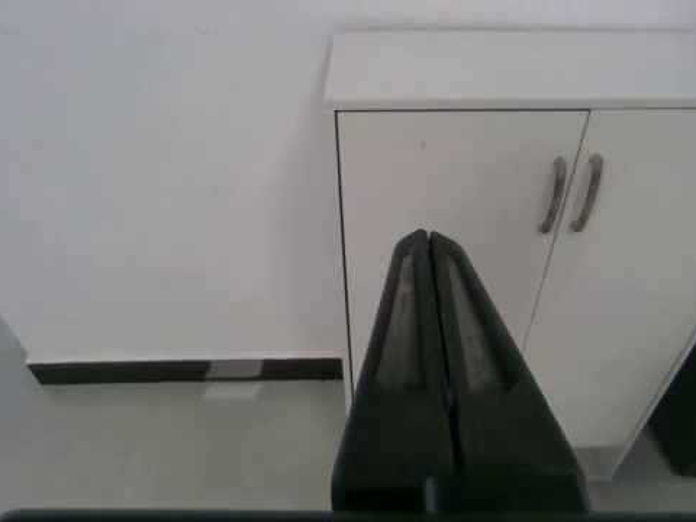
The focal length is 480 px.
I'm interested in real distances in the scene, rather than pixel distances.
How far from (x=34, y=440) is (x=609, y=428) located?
111.7 centimetres

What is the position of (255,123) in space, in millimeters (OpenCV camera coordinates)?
(-137, -208, 726)

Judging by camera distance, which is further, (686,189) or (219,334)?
(219,334)

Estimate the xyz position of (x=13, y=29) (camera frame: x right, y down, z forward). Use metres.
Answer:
(-0.440, -0.306, 0.661)

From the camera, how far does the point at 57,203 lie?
0.821m

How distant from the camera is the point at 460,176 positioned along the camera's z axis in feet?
1.480

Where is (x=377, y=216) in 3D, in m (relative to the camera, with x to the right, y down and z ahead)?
(0.032, -0.045, 0.477)

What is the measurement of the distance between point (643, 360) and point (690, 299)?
12.2 cm

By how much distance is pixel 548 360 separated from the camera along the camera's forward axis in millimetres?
636

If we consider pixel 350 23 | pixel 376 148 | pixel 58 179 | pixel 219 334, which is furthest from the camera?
pixel 219 334

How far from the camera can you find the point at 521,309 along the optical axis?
1.873 ft

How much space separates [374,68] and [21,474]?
1010mm

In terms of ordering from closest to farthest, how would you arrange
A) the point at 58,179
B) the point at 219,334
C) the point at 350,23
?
1. the point at 350,23
2. the point at 58,179
3. the point at 219,334

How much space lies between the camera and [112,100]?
2.339 feet

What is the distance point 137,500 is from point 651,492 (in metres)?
0.969

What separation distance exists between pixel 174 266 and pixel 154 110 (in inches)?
11.54

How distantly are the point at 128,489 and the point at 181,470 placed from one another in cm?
9.7

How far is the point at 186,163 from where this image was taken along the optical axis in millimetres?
770

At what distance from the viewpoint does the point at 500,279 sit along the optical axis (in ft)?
1.764

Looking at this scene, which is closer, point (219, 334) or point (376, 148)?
point (376, 148)

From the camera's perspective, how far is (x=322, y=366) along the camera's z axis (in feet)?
3.467

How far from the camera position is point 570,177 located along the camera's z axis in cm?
45.7

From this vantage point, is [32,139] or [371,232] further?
[32,139]
